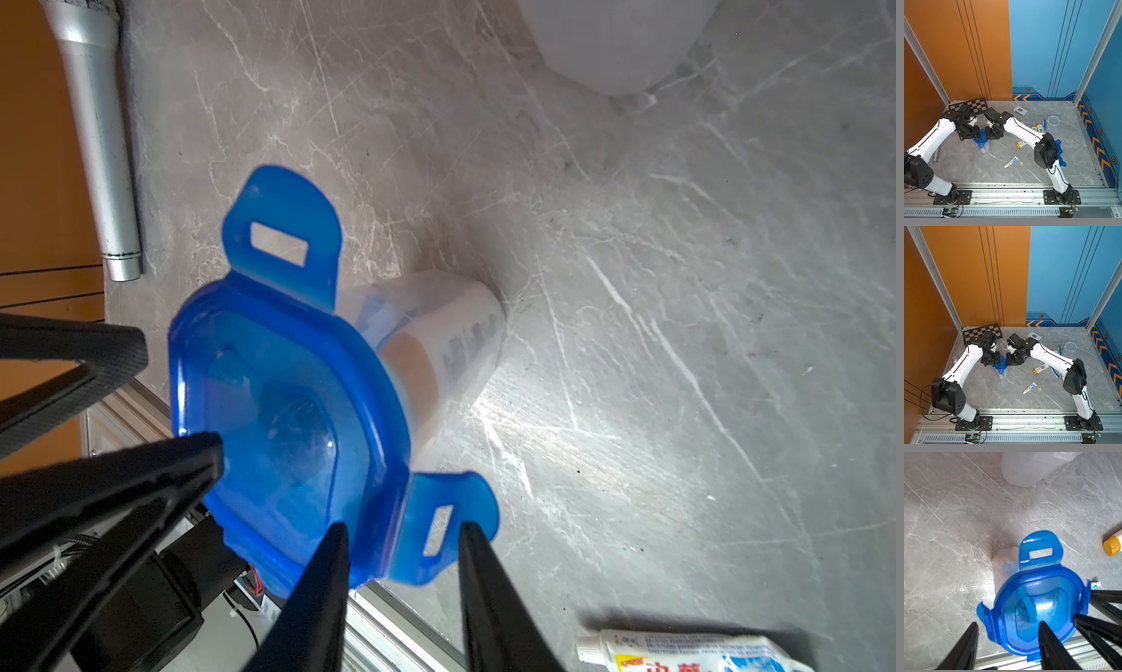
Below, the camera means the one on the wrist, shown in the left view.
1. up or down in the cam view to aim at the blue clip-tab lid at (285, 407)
up
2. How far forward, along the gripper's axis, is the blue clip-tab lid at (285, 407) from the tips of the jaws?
~13 millimetres
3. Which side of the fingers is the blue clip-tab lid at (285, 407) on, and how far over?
30 millimetres left
